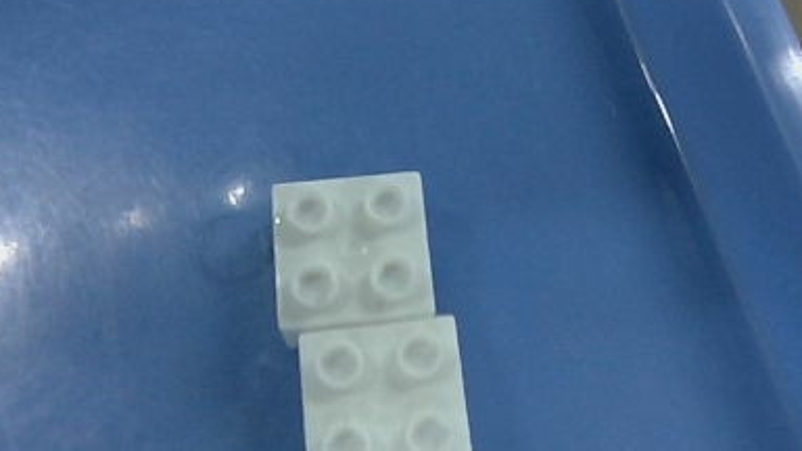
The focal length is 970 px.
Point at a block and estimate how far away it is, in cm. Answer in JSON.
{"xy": [383, 385], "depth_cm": 19.1}
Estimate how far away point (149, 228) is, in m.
0.22
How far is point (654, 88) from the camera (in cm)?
24.1
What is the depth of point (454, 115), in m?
0.23
